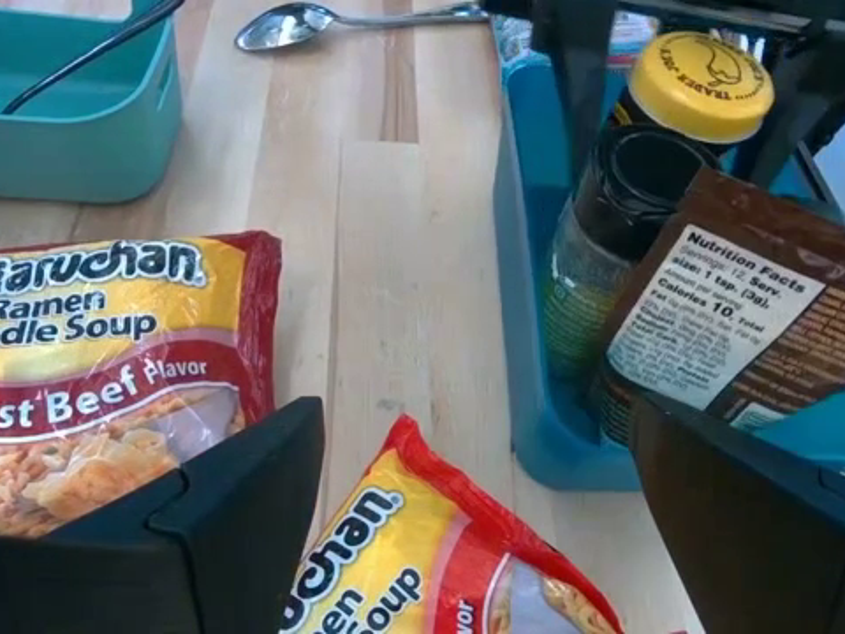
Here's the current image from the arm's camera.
Operator: Working up from the photo's lower edge, would the brown taco mix packet at <766, 319> be met later than the yellow lid?
Robot: no
Operator: To bring the yellow lid and the gripper together by moving only the yellow lid, which way should it go in the camera view: left or right?
Robot: left
Operator: Would moving the gripper right in the camera's view bring it closer to the yellow lid?
Robot: yes
